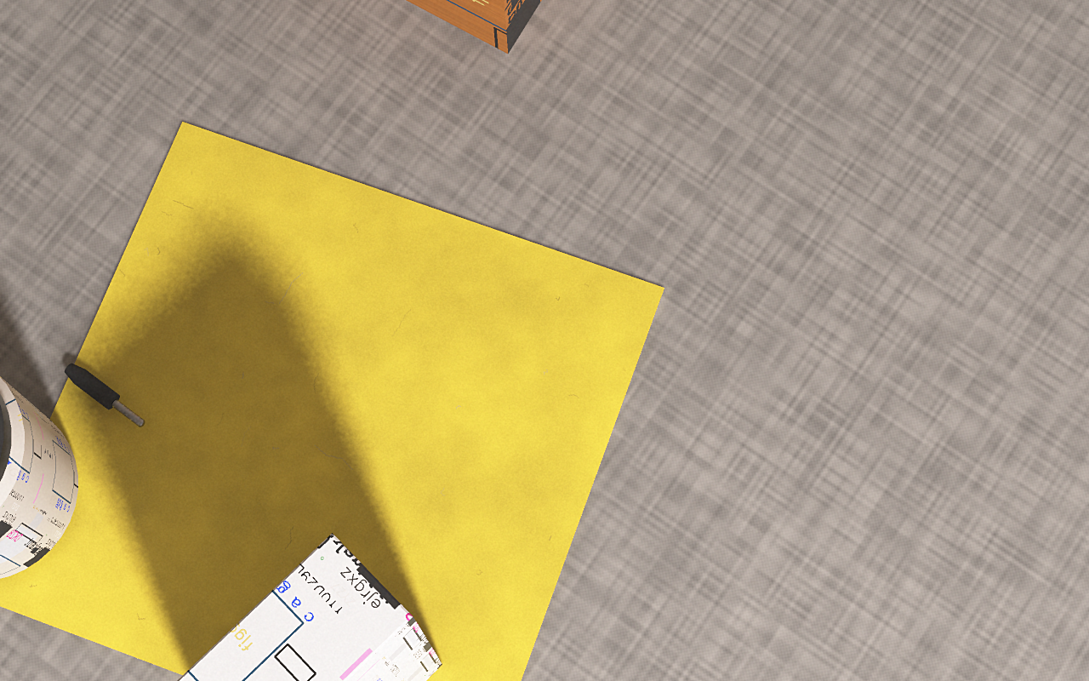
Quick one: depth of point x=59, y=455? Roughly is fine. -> Point x=59, y=455 has a depth from the camera of 848 mm.
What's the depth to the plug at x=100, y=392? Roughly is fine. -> Along the camera's viewing axis, the plug at x=100, y=392 is 887 mm out.
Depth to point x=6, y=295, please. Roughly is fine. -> Measured from the camera, point x=6, y=295 is 911 mm away.
